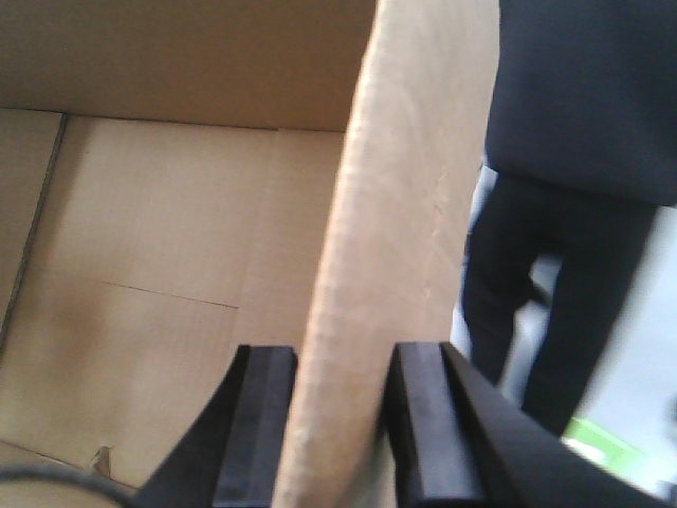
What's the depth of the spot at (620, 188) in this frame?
Depth: 86 cm.
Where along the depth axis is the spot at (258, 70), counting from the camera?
About 29 cm.
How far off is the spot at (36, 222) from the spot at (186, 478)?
approx 41 cm
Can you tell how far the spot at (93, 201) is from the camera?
The spot at (93, 201) sits about 41 cm away.
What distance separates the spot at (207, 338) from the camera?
The depth is 36 cm.
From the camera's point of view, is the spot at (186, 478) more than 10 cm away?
no
